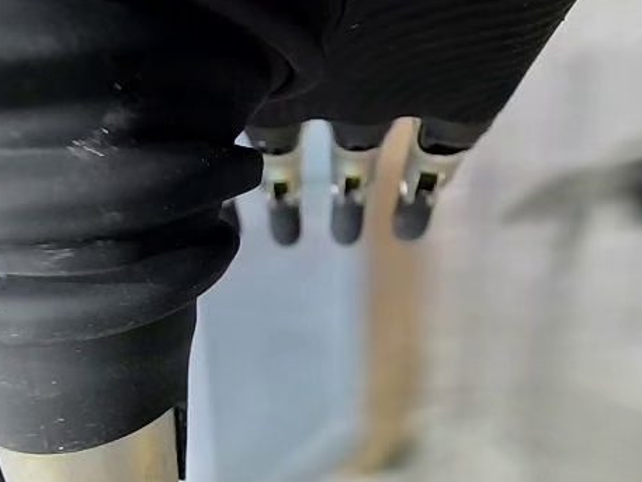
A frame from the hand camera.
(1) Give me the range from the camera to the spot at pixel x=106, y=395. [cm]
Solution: That's 6.3cm.
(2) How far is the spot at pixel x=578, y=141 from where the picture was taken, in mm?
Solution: Depth: 520mm.
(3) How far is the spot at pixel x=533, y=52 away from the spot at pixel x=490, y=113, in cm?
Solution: About 2.0cm, straight-line.
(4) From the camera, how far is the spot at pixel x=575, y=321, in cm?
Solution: 53.5cm or so.
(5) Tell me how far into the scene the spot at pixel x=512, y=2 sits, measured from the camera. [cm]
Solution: The camera is 8.3cm from the spot at pixel x=512, y=2.
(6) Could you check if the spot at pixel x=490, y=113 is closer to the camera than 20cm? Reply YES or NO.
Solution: YES
